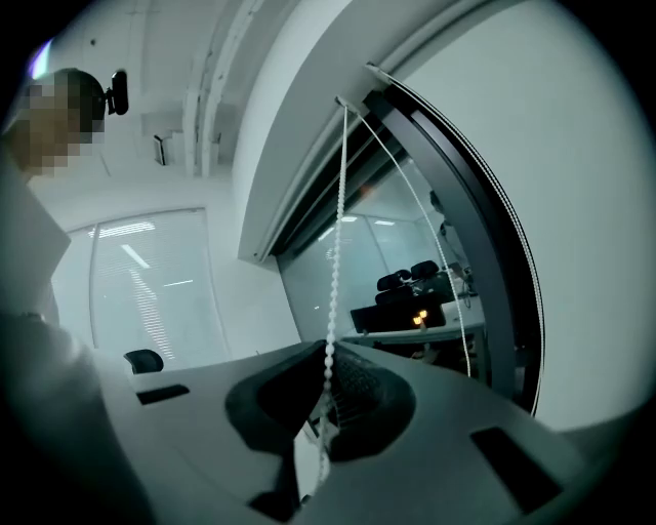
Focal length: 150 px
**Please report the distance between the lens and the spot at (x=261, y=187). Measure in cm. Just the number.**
63.3

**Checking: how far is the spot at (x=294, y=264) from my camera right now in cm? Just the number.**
142.4

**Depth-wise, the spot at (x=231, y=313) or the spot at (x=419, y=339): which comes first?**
spot at (x=419, y=339)

